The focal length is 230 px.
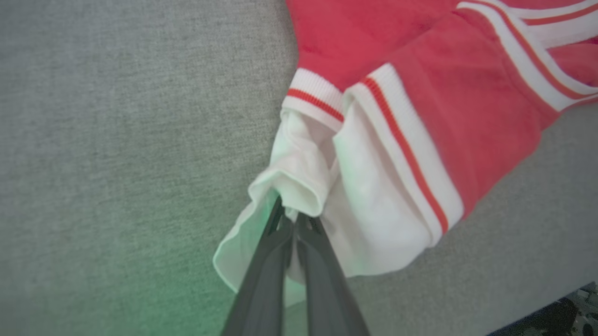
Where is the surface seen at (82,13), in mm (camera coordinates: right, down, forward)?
(-98, -67, 96)

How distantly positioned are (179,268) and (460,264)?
124mm

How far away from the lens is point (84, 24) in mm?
96

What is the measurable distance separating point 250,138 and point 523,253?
146 millimetres

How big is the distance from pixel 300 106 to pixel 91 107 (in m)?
0.090

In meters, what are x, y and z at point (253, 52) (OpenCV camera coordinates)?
(-0.022, -0.051, 0.108)

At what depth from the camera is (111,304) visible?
84mm

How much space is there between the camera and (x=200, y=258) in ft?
0.297

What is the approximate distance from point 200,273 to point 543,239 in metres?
0.168

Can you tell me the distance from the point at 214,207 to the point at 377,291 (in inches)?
3.08

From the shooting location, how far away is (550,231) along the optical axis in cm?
11.3

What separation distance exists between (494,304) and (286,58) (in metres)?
0.157

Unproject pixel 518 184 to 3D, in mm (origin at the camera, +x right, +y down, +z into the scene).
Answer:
(112, 12, 113)

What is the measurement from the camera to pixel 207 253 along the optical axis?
91mm

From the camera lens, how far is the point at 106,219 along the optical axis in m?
0.088

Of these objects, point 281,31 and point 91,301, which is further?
point 281,31

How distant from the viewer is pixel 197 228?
0.092 metres

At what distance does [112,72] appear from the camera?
9.7cm

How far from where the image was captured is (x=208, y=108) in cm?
10.1
